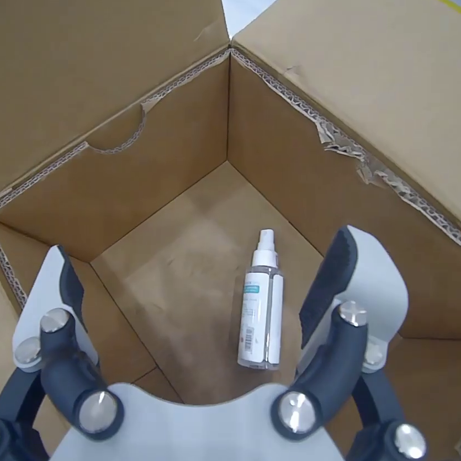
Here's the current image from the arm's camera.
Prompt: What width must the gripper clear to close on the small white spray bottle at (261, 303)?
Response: 0.039 m

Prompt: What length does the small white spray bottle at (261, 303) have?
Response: 0.132 m

